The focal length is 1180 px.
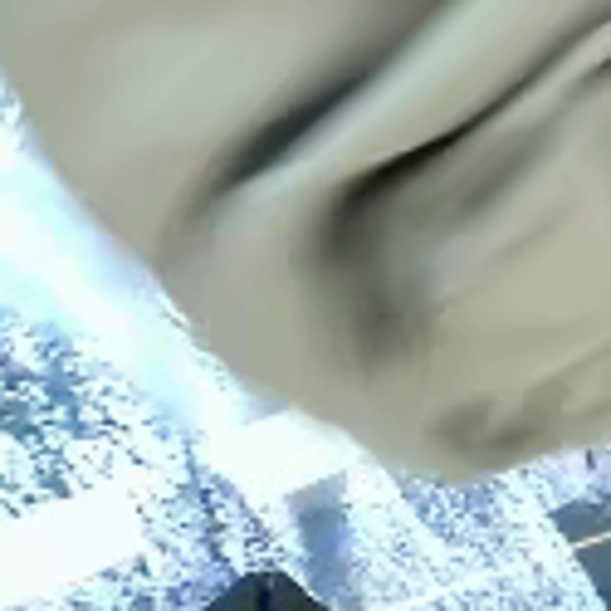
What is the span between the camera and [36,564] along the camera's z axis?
33.2 cm

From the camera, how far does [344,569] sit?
0.351 metres

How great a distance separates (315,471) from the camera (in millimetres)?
342

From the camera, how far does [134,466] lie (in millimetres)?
331

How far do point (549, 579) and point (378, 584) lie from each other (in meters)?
0.055

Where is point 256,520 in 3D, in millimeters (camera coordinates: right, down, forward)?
(-14, 63, 342)

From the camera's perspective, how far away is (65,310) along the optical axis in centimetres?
31.6

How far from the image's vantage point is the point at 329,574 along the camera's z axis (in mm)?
351

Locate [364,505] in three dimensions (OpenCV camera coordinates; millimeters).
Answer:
(18, 60, 347)

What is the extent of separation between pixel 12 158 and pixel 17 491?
0.305 ft

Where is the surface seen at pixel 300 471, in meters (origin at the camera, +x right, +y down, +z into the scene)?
(-0.001, 0.049, 0.341)

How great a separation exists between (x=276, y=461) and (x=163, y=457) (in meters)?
0.033

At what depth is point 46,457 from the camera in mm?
325

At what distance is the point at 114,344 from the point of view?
1.054 ft

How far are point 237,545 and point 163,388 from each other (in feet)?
0.176

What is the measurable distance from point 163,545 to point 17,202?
0.352ft

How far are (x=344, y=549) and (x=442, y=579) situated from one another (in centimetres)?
3.4

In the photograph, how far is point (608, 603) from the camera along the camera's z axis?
37.2 centimetres
